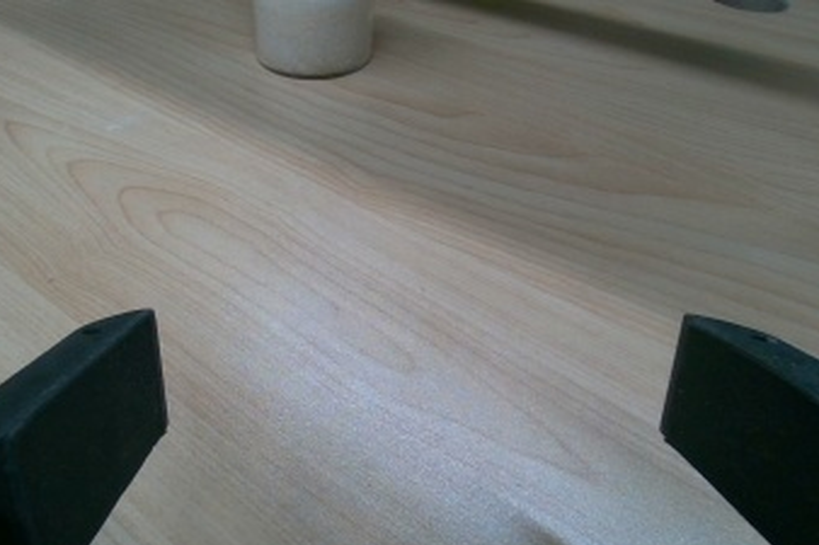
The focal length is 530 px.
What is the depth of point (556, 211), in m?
0.193
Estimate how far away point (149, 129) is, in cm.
21.5
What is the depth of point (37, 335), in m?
0.148
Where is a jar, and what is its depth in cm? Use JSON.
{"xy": [316, 37], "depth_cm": 24.8}
